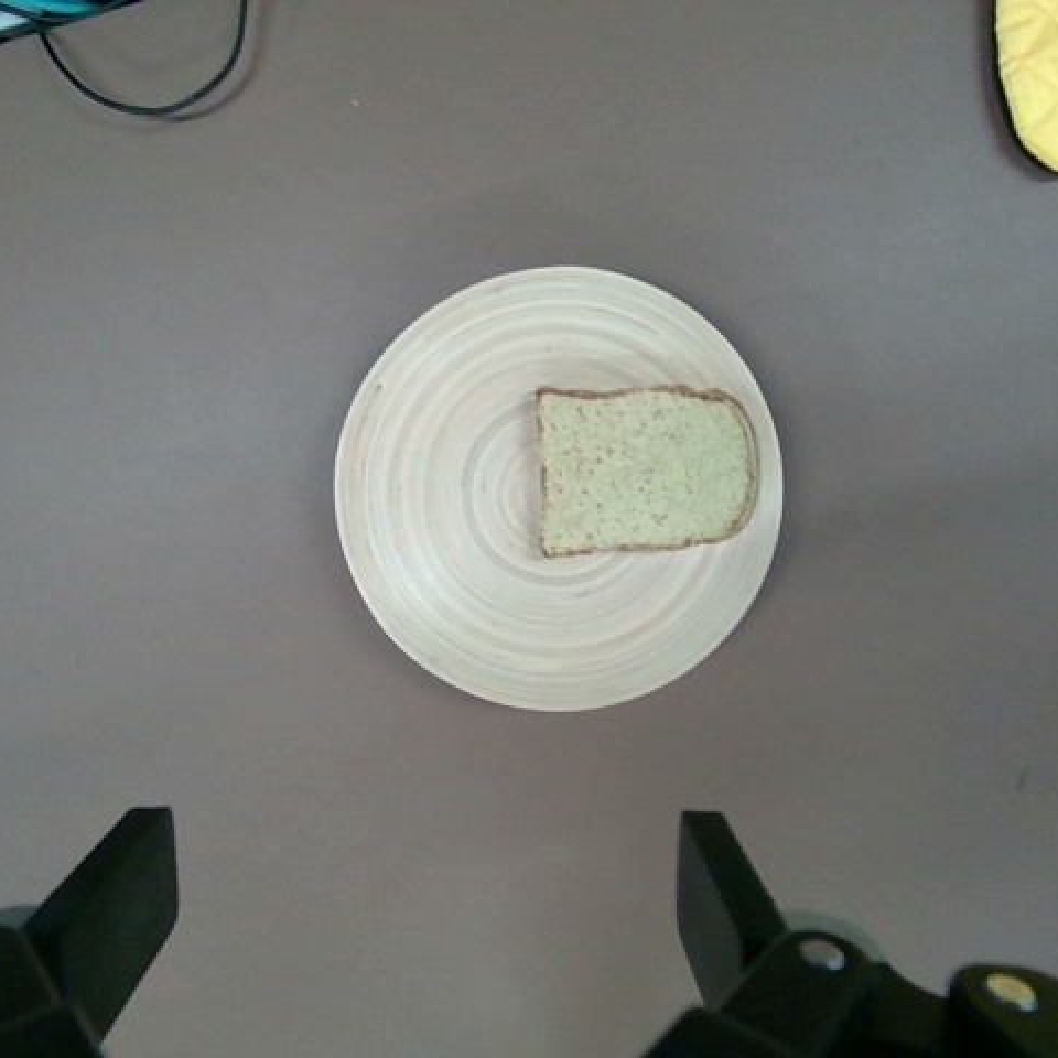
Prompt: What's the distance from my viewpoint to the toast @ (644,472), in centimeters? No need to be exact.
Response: 57 centimeters.

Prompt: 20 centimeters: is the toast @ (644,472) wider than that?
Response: No.

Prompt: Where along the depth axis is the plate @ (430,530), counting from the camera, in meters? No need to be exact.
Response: 0.60 meters.

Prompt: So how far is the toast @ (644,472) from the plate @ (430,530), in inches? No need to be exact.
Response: 6 inches.

